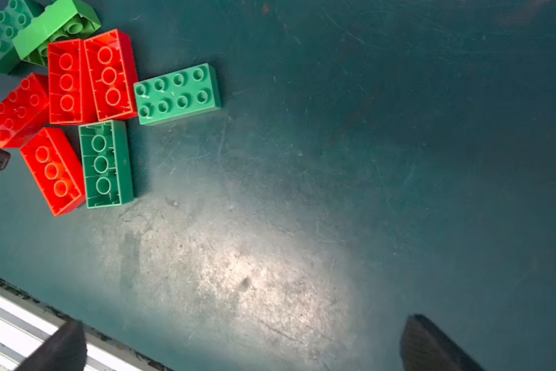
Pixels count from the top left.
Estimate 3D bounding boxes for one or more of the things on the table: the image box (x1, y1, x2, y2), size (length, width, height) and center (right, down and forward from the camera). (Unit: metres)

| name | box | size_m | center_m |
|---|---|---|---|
| red toy brick | [84, 30, 137, 121] | [0.066, 0.036, 0.022] | [-0.130, -0.082, 0.251] |
| red toy brick | [48, 39, 98, 125] | [0.063, 0.037, 0.023] | [-0.169, -0.081, 0.254] |

